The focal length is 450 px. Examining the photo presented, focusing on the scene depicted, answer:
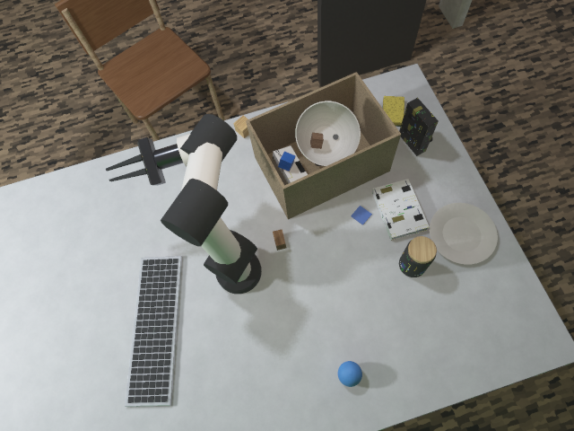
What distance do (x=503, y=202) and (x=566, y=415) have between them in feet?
3.31

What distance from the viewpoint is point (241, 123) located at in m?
1.55

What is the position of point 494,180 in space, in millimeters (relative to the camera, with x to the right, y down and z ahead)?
(1100, -183, 2369)

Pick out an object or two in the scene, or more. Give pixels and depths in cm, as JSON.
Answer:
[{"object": "jar", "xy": [417, 256], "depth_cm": 121.8}, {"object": "plate", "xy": [463, 233], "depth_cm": 138.8}, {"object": "sponge", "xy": [395, 109], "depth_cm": 156.2}, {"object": "ball", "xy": [350, 373], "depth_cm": 118.8}]

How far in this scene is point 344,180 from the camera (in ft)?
4.57

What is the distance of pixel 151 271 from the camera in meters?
1.39

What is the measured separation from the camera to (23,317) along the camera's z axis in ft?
4.51

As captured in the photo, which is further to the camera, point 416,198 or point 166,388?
point 416,198

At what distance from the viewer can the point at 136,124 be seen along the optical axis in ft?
8.73

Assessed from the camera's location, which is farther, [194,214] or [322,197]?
[322,197]

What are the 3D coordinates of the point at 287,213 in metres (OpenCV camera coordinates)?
(0.001, -0.007, 1.402)

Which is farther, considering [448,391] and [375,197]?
[375,197]

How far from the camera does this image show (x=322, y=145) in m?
1.39

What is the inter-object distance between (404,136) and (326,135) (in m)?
0.30

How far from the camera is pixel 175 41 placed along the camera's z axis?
2285 mm

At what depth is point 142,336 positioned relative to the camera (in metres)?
1.31

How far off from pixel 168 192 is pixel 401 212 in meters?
0.77

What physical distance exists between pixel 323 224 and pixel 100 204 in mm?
757
